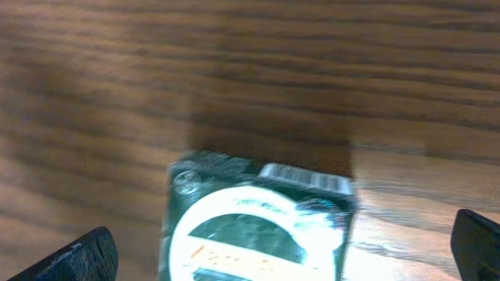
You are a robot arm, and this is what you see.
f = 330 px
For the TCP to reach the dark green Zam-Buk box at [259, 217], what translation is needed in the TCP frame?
0.5 cm to the left, 0.3 cm up, 1.1 cm forward
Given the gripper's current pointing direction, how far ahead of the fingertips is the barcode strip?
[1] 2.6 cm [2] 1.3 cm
1
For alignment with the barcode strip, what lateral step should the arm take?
0.5 cm to the right
